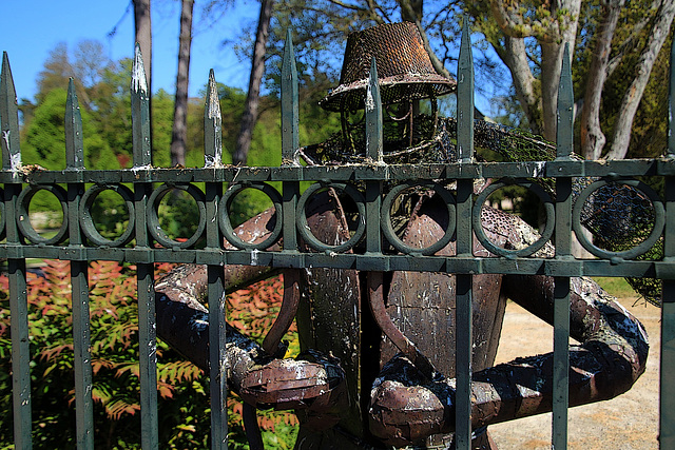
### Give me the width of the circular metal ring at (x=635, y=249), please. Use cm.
approx. 12.8 centimetres

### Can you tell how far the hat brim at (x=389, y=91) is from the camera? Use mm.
approx. 1577 millimetres

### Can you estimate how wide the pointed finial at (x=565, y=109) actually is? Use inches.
approx. 0.8 inches

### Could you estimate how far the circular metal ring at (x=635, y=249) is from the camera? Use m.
approx. 1.029 metres

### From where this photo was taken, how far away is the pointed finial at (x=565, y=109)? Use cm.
approx. 105.1 centimetres

